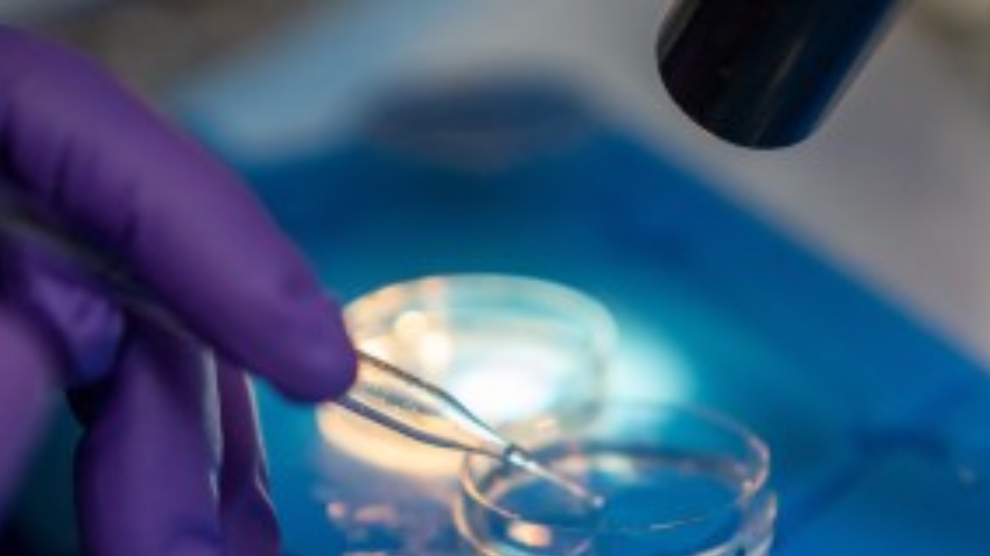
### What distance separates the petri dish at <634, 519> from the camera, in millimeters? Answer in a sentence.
The petri dish at <634, 519> has a depth from the camera of 705 millimeters.

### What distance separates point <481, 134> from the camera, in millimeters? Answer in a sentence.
Point <481, 134> has a depth from the camera of 895 millimeters.

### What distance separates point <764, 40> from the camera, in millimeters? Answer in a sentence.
Point <764, 40> has a depth from the camera of 648 millimeters.

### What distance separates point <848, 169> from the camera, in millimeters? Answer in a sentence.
Point <848, 169> has a depth from the camera of 875 millimeters.

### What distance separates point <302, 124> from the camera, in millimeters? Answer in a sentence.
Point <302, 124> has a depth from the camera of 915 millimeters.

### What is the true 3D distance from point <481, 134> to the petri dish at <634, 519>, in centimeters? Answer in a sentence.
The 3D distance between point <481, 134> and the petri dish at <634, 519> comes to 21.2 centimeters.

